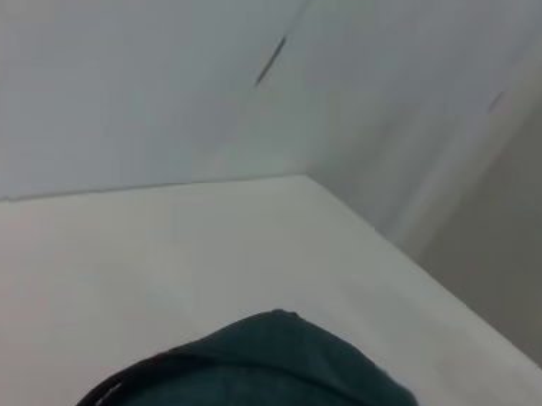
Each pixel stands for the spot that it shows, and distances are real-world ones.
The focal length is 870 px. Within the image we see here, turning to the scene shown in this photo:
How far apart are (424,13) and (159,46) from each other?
1.293ft

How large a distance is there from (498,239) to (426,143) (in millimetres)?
595

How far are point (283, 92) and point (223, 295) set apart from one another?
0.679ft

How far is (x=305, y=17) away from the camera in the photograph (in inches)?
26.65

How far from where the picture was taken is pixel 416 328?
777 millimetres

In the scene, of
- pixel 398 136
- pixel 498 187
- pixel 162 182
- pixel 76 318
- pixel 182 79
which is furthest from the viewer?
pixel 498 187

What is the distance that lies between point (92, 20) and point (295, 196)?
40.9 cm

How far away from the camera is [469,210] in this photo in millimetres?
1773

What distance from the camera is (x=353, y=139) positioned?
0.970m

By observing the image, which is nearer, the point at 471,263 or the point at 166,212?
the point at 166,212

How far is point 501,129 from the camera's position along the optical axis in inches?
61.91

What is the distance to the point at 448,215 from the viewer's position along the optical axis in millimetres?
1758

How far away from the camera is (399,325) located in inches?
29.99

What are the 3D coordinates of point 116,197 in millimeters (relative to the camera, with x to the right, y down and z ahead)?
(-113, -4, 636)

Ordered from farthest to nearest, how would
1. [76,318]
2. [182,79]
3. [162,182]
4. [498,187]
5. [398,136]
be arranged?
[498,187], [398,136], [162,182], [182,79], [76,318]

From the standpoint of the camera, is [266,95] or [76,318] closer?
[76,318]

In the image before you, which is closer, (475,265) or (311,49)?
(311,49)

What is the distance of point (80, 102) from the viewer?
20.84 inches

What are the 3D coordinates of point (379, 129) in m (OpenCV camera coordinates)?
(0.128, -0.087, 1.017)

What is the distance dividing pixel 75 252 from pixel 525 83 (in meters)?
1.092

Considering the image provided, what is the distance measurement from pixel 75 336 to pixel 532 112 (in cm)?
137.9

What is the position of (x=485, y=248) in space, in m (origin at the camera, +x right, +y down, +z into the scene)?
(0.433, 0.091, 1.766)

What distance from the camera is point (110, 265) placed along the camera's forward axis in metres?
0.562
